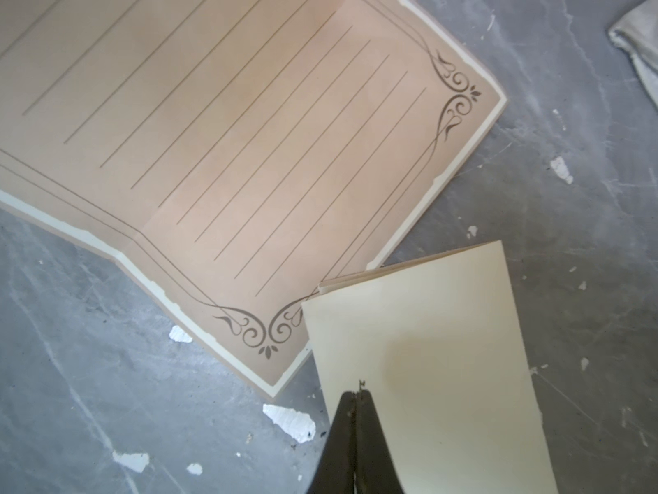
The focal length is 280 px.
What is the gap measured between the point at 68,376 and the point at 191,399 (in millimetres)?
54

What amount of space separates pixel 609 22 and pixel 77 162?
28.6 cm

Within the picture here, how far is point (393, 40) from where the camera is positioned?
0.143 m

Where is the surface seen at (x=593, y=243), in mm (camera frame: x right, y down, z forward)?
(141, -2, 136)

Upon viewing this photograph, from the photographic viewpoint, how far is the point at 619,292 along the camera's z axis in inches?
5.31

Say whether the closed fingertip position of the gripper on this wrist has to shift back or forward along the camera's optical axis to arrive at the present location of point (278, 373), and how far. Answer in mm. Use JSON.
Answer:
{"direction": "forward", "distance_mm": 39}

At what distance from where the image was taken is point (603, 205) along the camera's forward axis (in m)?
0.138

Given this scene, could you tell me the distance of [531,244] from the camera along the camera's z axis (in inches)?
5.37

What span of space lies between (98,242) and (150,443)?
0.088m

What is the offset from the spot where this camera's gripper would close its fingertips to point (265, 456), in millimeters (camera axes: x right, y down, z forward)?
(-37, 39, 36)

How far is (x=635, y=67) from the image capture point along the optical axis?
14.2 cm

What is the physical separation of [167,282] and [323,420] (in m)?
0.095

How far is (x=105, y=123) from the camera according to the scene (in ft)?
0.456

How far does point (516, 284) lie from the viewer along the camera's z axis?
135 mm

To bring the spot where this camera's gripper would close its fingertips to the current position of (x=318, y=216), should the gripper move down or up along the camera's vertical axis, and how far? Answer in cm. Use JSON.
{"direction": "up", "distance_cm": 6.5}

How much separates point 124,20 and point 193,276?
118mm

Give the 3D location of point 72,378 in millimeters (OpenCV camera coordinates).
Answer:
(-114, 55, 133)

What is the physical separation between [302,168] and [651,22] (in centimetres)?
21.2

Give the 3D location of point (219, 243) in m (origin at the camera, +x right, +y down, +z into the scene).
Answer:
(-0.051, -0.002, 0.136)

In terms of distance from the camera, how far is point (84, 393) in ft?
0.436

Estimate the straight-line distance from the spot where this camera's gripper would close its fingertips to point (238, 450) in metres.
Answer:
0.072

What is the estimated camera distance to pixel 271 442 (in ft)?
0.430
